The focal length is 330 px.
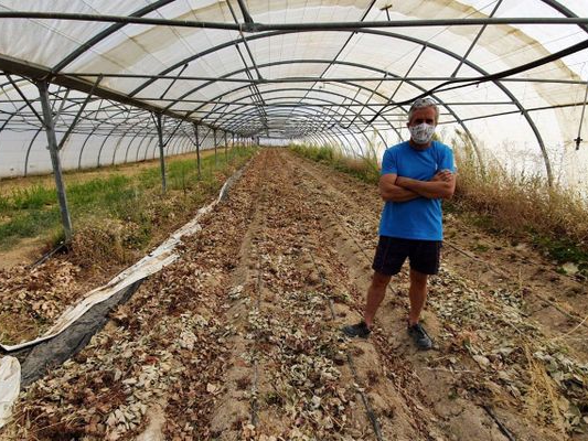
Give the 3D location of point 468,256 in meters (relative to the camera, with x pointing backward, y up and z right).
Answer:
(-5.05, -0.55, 2.67)

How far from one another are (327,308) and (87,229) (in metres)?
4.36

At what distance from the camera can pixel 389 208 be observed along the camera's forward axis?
2.77 m

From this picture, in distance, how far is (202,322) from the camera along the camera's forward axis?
3435mm

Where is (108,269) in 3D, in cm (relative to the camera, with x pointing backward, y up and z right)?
(-507, -74, -280)

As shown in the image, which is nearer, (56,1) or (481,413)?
(481,413)

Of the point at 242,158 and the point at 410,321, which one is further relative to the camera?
the point at 242,158

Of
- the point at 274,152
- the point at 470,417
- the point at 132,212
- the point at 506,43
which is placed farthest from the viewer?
the point at 274,152

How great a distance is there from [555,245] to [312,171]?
41.9 ft

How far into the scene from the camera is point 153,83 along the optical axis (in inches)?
278

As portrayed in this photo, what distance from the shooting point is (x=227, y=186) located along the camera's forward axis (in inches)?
454

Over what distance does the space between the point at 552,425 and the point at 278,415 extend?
1.84 meters

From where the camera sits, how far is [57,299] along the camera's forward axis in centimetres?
410

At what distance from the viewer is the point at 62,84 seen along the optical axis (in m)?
5.26

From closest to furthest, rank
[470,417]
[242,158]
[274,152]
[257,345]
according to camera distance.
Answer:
[470,417] → [257,345] → [242,158] → [274,152]

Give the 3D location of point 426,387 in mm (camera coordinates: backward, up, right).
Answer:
(-2664, -1346, 1067)

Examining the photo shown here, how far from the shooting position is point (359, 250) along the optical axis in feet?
17.9

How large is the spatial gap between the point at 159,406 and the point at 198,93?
27.5ft

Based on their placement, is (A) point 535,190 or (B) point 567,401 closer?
(B) point 567,401

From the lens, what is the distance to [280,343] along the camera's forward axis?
315 cm

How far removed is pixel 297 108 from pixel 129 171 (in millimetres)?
10373

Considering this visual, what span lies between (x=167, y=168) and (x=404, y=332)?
55.6 feet

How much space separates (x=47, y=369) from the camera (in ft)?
9.05
